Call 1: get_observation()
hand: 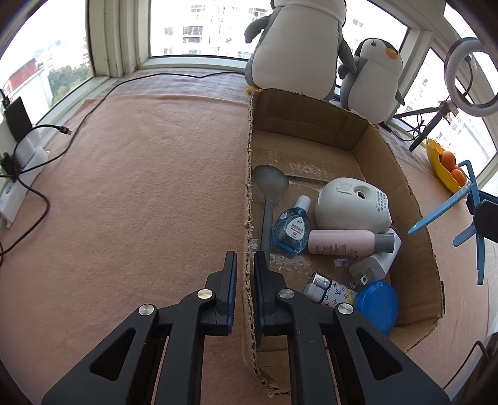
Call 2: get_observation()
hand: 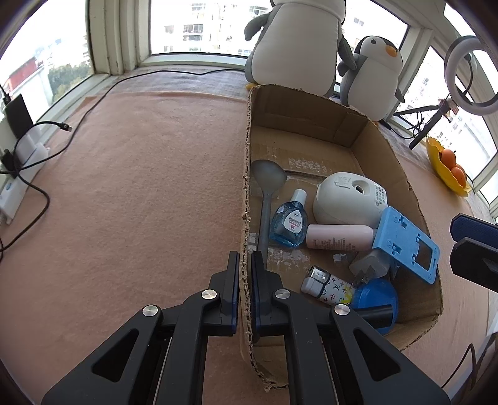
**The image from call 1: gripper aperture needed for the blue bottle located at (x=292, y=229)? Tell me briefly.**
1.1 in or so.

